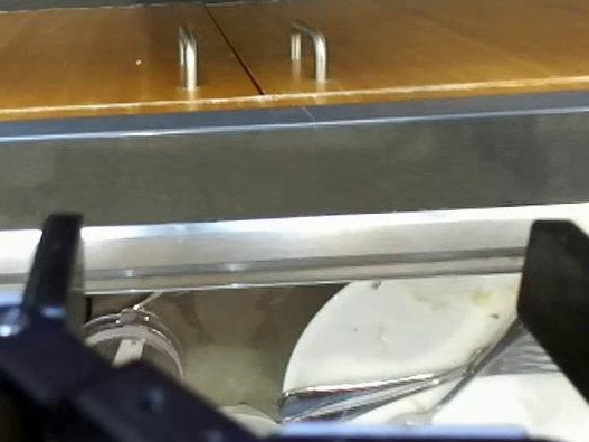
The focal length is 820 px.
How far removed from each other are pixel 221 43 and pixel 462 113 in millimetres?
422

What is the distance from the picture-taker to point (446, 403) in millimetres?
598

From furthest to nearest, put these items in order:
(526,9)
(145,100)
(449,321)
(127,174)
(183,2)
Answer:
(183,2) > (526,9) > (449,321) > (145,100) > (127,174)

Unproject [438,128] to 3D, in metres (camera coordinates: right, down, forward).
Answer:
(0.067, -0.045, 0.403)

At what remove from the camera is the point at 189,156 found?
1.273ft

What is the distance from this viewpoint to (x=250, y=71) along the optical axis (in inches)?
25.03

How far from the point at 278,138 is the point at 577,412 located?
0.33 metres

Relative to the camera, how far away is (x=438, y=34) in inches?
30.55

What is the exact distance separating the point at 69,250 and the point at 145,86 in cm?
46.9

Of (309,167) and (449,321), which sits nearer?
(309,167)

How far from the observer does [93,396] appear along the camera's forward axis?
91 mm

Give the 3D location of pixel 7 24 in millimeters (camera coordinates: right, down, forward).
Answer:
(-355, -245, 966)

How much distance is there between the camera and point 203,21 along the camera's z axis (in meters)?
0.94

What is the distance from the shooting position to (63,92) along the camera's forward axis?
0.58m

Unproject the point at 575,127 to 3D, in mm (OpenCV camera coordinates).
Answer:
(130, -45, 414)

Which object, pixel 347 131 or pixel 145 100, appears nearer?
pixel 347 131

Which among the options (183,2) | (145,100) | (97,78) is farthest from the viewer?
(183,2)

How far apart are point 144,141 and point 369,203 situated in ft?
0.37

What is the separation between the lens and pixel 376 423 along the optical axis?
1.936 feet

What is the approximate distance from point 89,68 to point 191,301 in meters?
0.23

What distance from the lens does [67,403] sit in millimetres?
91

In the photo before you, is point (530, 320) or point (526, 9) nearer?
point (530, 320)

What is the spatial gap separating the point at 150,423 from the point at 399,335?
1.640ft
